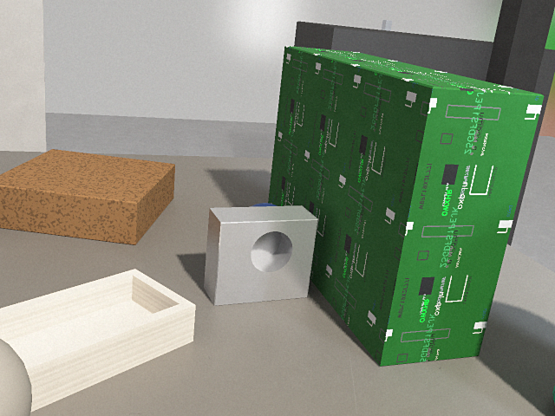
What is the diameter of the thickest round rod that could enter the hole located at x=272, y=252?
Approximately 27mm.
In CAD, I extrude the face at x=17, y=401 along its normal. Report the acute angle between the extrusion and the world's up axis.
Approximately 76°.
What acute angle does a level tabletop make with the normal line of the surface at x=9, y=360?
Approximately 40°.
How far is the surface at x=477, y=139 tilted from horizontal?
Approximately 90°.
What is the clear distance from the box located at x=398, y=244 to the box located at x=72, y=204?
Approximately 88mm.
